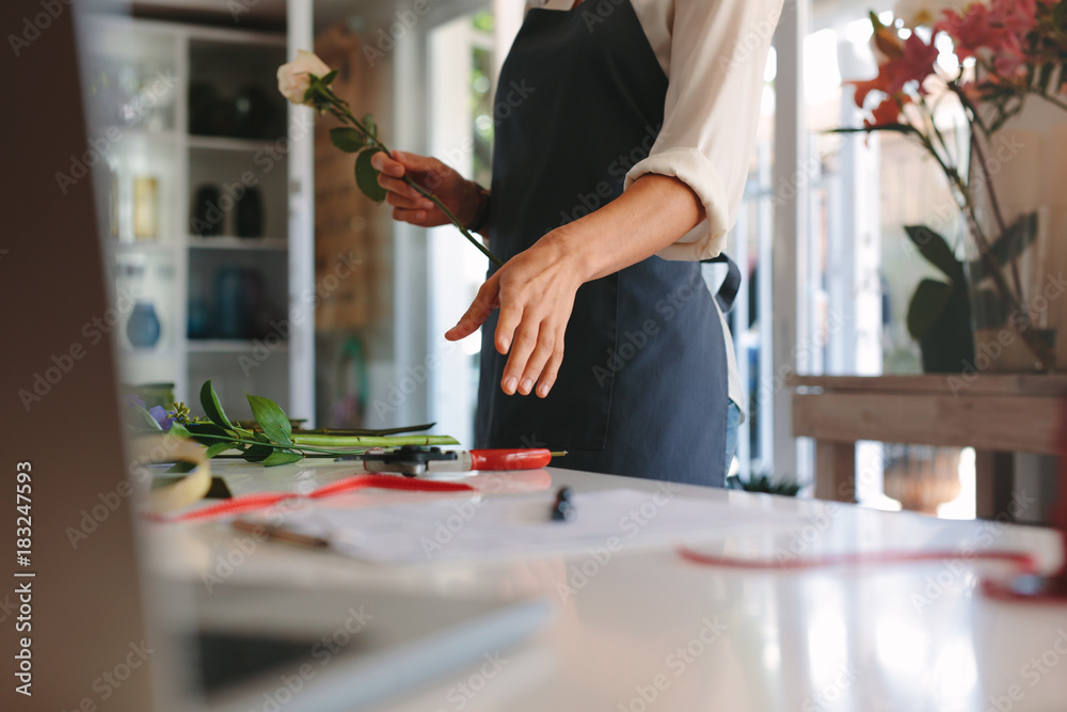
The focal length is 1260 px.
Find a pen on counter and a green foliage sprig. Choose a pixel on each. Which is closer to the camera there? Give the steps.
Pen on counter: at (281, 534), depth ≈ 90.5 cm
Green foliage sprig: at (272, 434), depth ≈ 130.6 cm
Comparison: 90.5 < 130.6
Answer: pen on counter
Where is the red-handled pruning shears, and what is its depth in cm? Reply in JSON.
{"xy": [450, 460], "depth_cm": 125.5}
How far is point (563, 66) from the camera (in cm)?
166.9
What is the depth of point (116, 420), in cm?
59.5
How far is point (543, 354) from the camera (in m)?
1.239
